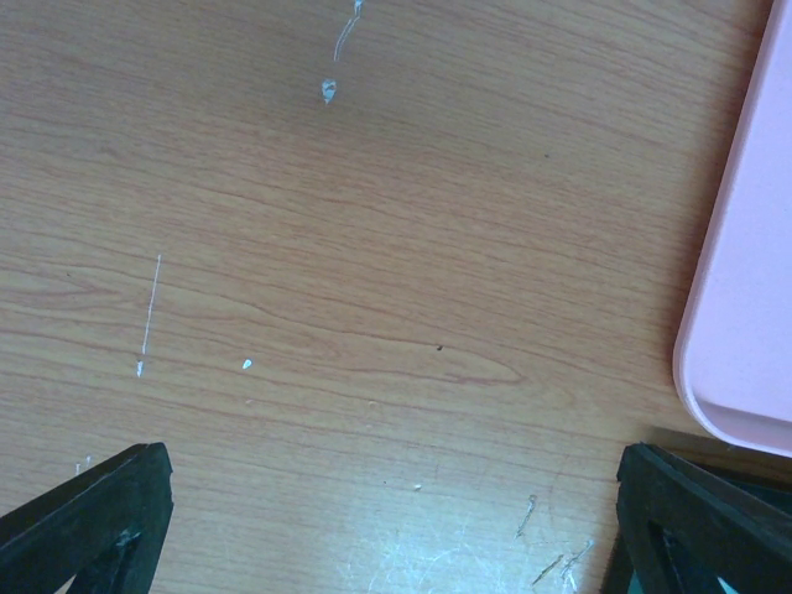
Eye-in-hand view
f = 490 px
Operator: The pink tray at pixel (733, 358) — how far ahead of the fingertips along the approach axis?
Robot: I'd say 0.098 m.
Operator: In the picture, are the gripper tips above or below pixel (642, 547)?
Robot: In the picture, the gripper tips are above pixel (642, 547).
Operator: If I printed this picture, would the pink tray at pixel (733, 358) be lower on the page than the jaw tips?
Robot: No.
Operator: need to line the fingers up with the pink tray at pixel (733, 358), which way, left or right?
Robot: I'm going with right.
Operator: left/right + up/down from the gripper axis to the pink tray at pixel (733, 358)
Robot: Shift 0.139 m to the right and 0.033 m down.
